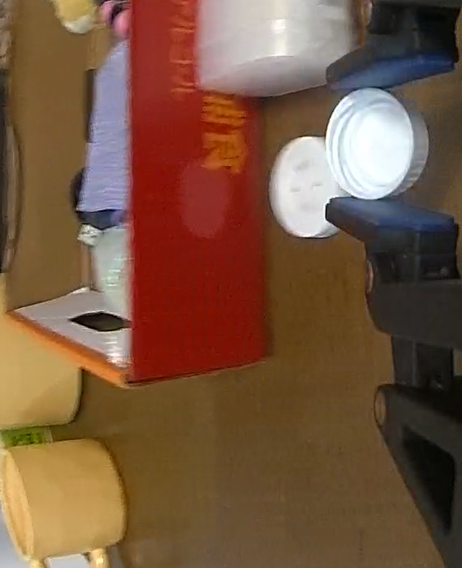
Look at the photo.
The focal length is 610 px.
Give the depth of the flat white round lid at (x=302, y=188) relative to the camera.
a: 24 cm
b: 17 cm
a
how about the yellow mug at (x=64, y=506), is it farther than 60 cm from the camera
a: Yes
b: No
b
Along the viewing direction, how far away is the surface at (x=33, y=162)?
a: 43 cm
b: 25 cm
a
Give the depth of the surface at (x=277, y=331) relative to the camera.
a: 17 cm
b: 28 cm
b
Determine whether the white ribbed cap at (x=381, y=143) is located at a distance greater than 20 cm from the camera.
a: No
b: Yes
a
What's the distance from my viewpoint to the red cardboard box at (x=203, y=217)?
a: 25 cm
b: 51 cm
a
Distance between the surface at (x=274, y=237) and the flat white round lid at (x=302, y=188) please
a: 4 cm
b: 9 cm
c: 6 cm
a
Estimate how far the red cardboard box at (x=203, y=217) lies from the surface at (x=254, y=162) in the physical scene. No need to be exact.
4 cm
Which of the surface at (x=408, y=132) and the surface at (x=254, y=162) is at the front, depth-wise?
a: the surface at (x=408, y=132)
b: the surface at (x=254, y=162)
a
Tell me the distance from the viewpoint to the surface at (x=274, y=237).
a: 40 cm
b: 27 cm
b
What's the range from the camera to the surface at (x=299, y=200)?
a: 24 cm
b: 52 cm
a
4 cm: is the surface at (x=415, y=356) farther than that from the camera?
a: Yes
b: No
a
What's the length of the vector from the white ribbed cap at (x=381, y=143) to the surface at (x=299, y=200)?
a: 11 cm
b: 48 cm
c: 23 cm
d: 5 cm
a
